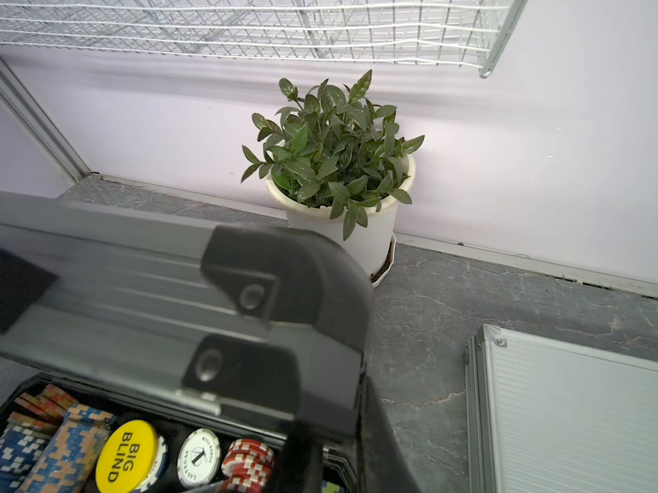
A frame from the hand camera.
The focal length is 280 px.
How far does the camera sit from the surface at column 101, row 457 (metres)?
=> ~0.237 metres.
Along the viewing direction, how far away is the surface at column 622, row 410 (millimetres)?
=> ~210 millimetres.
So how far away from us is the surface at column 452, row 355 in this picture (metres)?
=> ~0.311 metres.
